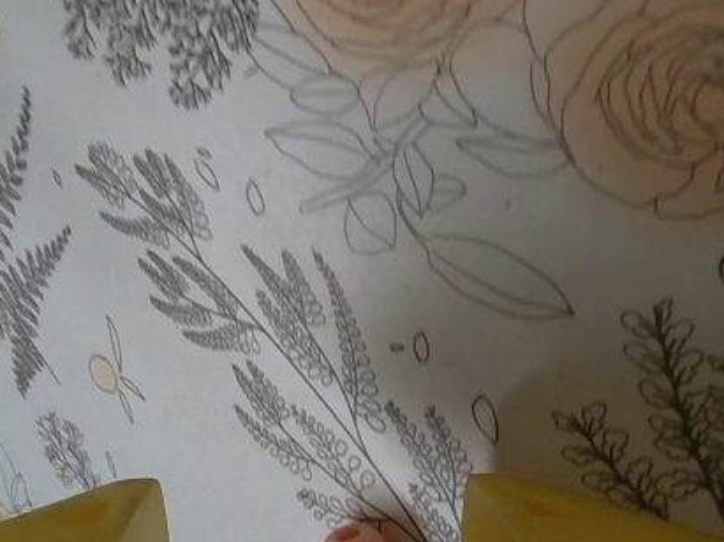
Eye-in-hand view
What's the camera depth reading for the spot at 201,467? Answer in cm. Approx. 13.1 centimetres.
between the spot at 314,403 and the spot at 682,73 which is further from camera The spot at 314,403.
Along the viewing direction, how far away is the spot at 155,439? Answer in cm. Approx. 13.6 centimetres.
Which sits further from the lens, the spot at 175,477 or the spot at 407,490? The spot at 175,477.
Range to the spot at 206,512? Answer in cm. Approx. 13.4 centimetres.
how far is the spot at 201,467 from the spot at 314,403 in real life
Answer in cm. Approx. 3.3 centimetres.
